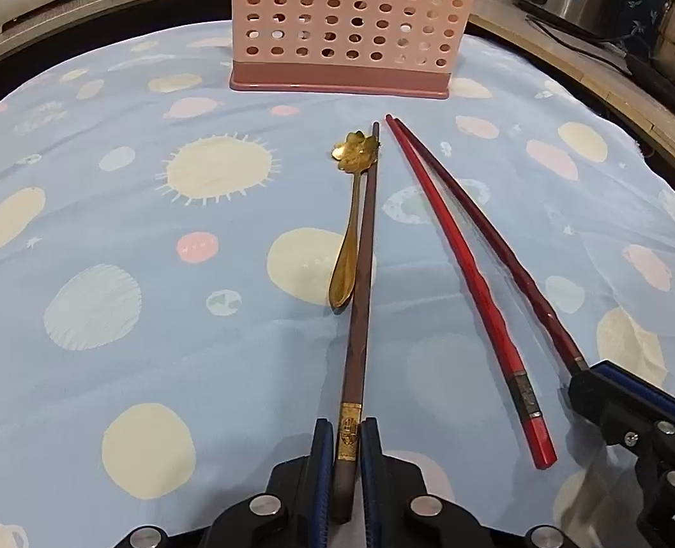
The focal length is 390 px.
Of the two, the gold spoon at pixel (350, 231) and the pink perforated utensil holder at pixel (345, 16), which is closest to the camera?
Answer: gold spoon
Of the two, the light blue tablecloth at pixel (57, 231) and the point at (68, 357), which is closest to the camera?
Answer: point at (68, 357)
Of the two, the point at (398, 163) and the brown chopstick at pixel (358, 295), which is closest to the camera?
Answer: brown chopstick at pixel (358, 295)
Of the two, the bright red chopstick at pixel (492, 318) and the point at (214, 182), which is closest to the camera?
Answer: bright red chopstick at pixel (492, 318)
Of the two, the point at (276, 74) and the point at (172, 352), which is closest to the camera?
Answer: point at (172, 352)
Of the two, the point at (320, 377) and the point at (595, 147), which is closest to the camera?
Answer: point at (320, 377)
